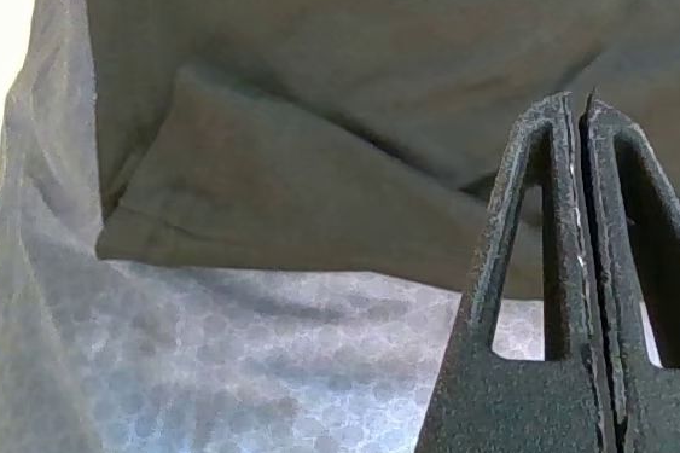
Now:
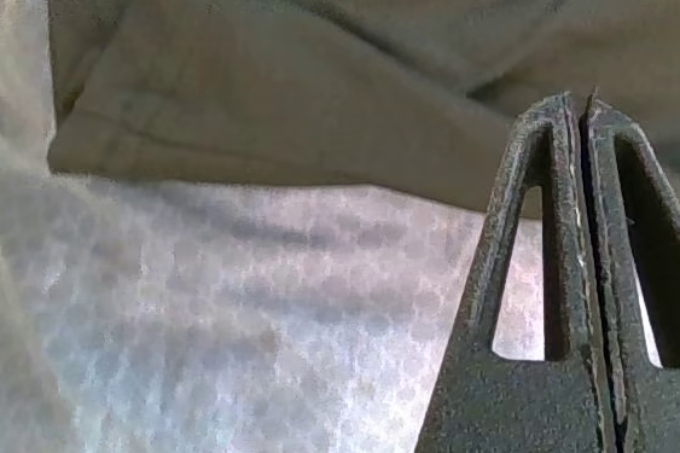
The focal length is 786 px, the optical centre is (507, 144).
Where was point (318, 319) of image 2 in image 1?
[331, 387]
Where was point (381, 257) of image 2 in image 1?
[387, 330]
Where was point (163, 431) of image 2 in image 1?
out of view
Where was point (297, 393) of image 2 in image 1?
[312, 452]
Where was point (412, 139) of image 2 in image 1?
[415, 232]
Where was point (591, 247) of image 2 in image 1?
on the gripper
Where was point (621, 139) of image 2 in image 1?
on the gripper
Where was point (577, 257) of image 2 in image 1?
on the gripper
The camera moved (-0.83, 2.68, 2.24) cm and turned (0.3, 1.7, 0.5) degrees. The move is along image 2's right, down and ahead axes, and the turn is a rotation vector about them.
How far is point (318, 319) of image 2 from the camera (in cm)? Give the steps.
Same point in image 1: (331, 387)
Lens distortion: small
Without the rotation = (331, 387) rotated by (-0.3, -1.7, -0.5) degrees = (308, 395)
Parallax in y = 395 − 319 = 76 px
Pixels from centre = 395 − 144 = 251 px
Depth = (focal length × move down − pixels from centre × move ahead) ÷ parallax = (786 × 2.68 − 251 × 2.24) ÷ 76 = (2106.48 − 562.24) ÷ 76 = 1544.24 ÷ 76 = 20.3 cm
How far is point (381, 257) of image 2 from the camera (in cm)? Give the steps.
Same point in image 1: (387, 330)
Lens distortion: small
Without the rotation = (387, 330) rotated by (-0.3, -1.7, -0.5) degrees = (365, 336)
Parallax in y = 336 − 257 = 79 px
Pixels from centre = 336 − 144 = 192 px
Depth = (focal length × move down − pixels from centre × move ahead) ÷ parallax = (786 × 2.68 − 192 × 2.24) ÷ 79 = (2106.48 − 430.08) ÷ 79 = 1676.4 ÷ 79 = 21.2 cm
